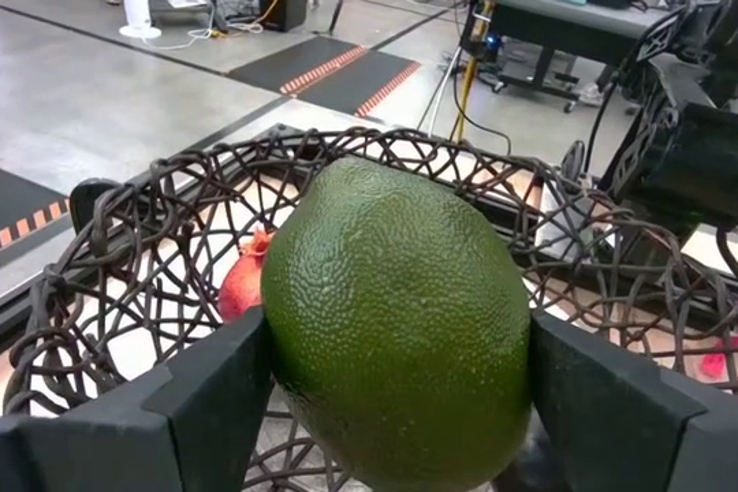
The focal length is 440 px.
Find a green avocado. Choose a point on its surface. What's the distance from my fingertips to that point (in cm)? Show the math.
Where the fingertips would meet: at (399, 327), depth: about 11.0 cm
Green avocado: at (395, 294), depth: about 8.8 cm
Forward = object depth - fingertip depth = 8.8 - 11.0 = -2.2 cm
Right of the fingertips: about -0.3 cm
Down from the fingertips: about -1.0 cm
Distance = sqrt(forward^2 + right^2 + down^2) = sqrt((-2.2)^2 + (-0.3)^2 + (-1.0)^2) = 2.4 cm
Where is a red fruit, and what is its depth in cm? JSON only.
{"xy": [239, 287], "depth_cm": 22.3}
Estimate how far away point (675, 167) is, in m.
0.298
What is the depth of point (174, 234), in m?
0.243
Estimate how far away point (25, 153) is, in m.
1.909
